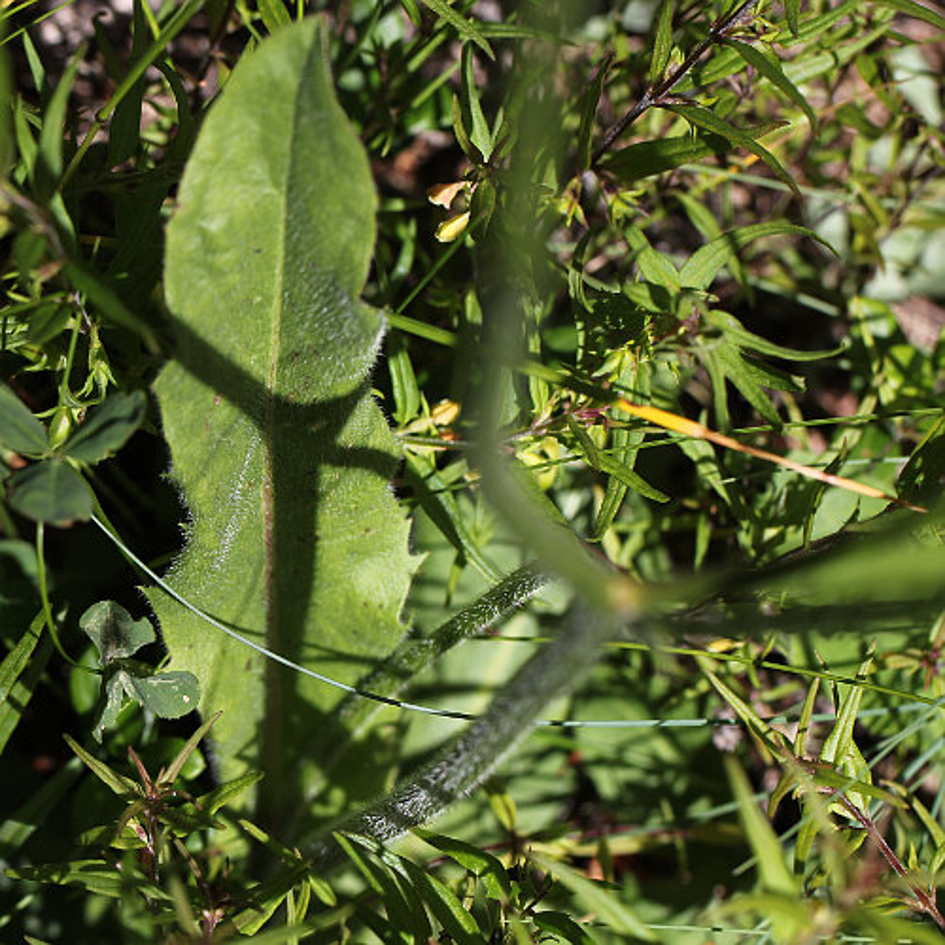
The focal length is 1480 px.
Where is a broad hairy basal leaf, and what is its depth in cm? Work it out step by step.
Location: (276, 418)
Edges: (271, 38), (282, 821)
Size in the image = √((282 − 271)² + (821 − 38)²) = 783 px
True size ≈ 14.0 cm
Distance = focal length × true size / size in the image = 1480 × 14.0 / 783 = 26.5 cm
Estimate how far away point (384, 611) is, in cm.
29.7
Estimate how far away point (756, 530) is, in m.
0.312
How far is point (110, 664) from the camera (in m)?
0.268
